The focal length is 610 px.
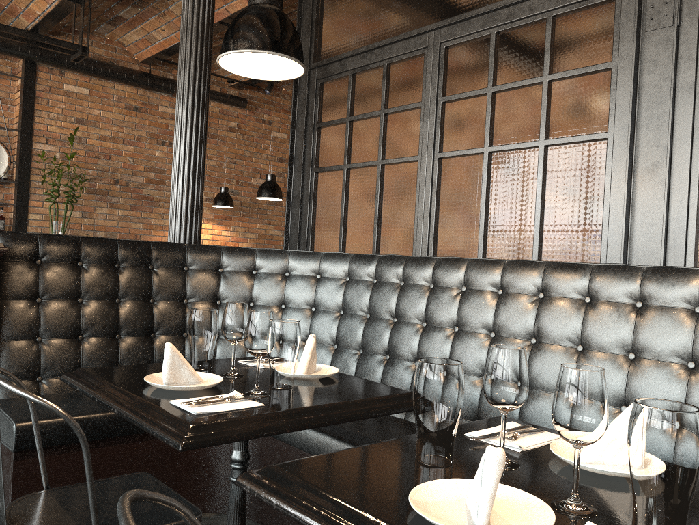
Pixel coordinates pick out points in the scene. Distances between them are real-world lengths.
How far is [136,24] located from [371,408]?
20.8 ft

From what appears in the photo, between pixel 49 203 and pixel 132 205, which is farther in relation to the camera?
pixel 132 205

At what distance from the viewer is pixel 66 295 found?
2.79 meters

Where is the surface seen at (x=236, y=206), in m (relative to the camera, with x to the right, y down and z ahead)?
(-1.59, -0.79, 8.54)

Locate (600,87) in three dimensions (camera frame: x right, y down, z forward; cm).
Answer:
(109, -76, 263)

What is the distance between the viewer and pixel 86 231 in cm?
717

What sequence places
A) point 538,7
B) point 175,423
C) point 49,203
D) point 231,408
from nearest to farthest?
point 175,423 → point 231,408 → point 538,7 → point 49,203

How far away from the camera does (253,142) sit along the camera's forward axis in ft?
28.4

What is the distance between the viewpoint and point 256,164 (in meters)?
8.70

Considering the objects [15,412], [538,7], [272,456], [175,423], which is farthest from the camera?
[538,7]

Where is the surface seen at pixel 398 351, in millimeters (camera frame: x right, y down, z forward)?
(219, 401, 2722)

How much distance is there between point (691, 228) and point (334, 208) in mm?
2155

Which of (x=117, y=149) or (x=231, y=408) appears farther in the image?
(x=117, y=149)

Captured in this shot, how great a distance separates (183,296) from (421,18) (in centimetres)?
203

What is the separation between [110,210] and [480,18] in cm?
559

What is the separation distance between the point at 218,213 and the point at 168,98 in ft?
5.34

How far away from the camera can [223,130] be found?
8327mm

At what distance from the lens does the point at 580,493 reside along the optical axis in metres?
1.12

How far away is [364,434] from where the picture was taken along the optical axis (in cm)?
230

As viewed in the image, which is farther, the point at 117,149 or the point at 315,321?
the point at 117,149

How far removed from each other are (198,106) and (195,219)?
26.9 inches

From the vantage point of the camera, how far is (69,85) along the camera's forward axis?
6.98m

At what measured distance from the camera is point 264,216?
882 centimetres
